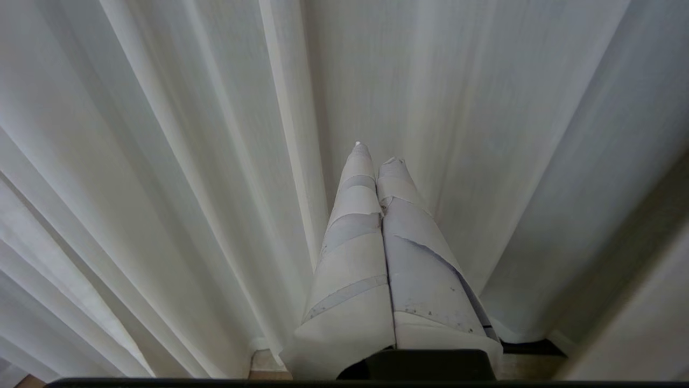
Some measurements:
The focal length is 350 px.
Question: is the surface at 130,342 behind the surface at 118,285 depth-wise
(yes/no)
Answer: yes

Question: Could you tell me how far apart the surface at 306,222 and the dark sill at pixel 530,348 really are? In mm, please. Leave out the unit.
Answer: 715

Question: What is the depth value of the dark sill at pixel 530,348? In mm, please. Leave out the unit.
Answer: 909

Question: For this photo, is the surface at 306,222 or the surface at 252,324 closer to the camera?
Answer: surface at 306,222

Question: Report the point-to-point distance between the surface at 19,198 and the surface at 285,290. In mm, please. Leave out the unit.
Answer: 506

